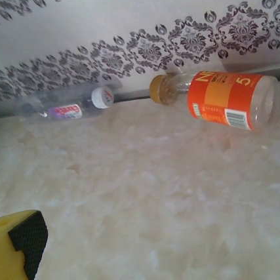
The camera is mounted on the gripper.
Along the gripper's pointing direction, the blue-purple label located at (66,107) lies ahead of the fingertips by 29cm.
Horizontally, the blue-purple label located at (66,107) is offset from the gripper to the left.
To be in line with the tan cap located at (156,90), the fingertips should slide 2cm left.
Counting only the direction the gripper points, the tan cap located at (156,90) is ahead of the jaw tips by 25cm.
